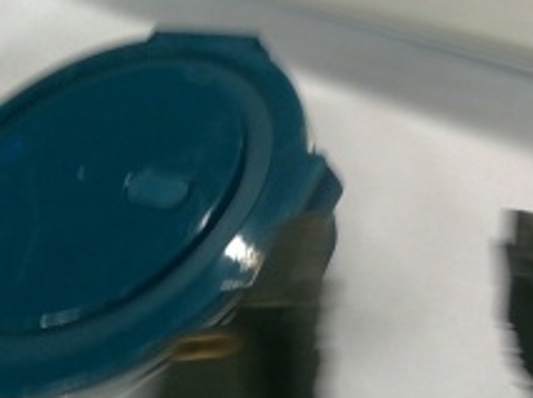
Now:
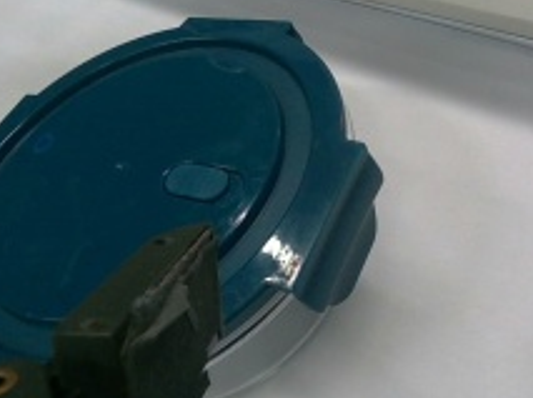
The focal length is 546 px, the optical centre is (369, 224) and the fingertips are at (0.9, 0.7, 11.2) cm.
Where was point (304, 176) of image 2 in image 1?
[263, 186]
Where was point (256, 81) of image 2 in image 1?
[221, 93]
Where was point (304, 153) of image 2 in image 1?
[264, 164]
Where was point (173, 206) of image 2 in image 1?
[132, 213]
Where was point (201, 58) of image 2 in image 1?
[167, 70]
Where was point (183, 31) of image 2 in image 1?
[150, 45]
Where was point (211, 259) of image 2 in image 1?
[167, 266]
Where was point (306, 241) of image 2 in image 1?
[263, 250]
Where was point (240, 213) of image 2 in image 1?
[199, 221]
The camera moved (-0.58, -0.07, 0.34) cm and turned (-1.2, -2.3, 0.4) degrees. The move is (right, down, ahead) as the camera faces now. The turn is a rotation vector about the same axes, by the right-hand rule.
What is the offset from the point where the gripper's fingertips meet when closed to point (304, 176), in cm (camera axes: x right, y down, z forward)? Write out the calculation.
Match in image 1: (263, 186)
Lens distortion: small
With the camera's turn undone = (263, 186) rotated by (1.2, 2.3, -0.4) degrees = (285, 175)
Shift in x = 285 - 304 = -19 px
Pixels from centre = 285 - 369 = -84 px
Depth = (focal length × move right - pixels from centre × move ahead) / shift = (546 × (-0.58) - (-84) × 0.34) / (-19) = (-316.68 - (-28.56)) / (-19) = -288.12 / (-19) = 15.2 cm
Right of the camera = (x - centre x) × depth / focal length = (304 - 369) × 15.2 / 546 = -1.8 cm
Down from the camera = (y - centre y) × depth / focal length = (176 - 224) × 15.2 / 546 = -1.3 cm
From the fingertips = (right, down, depth) - fingertips = (-1.8, -1.3, 15.2) - (0.9, 0.7, 11.2) = (-2.7, -2.0, 4.0) cm
Between the fingers? no
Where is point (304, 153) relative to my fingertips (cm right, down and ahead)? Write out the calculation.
Match in image 1: (264, 164)
Lens distortion: small
With the camera's turn undone = (264, 164) rotated by (1.2, 2.3, -0.4) degrees = (286, 154)
Shift in x = 286 - 304 = -18 px
Pixels from centre = 286 - 369 = -83 px
Depth = (focal length × move right - pixels from centre × move ahead) / shift = (546 × (-0.58) - (-83) × 0.34) / (-18) = (-316.68 - (-28.22)) / (-18) = -288.46 / (-18) = 16.0 cm
Right of the camera = (x - centre x) × depth / focal length = (304 - 369) × 16.0 / 546 = -1.9 cm
Down from the camera = (y - centre y) × depth / focal length = (153 - 224) × 16.0 / 546 = -2.1 cm
From the fingertips = (right, down, depth) - fingertips = (-1.9, -2.1, 16.0) - (0.9, 0.7, 11.2) = (-2.8, -2.8, 4.8) cm
Between the fingers? no
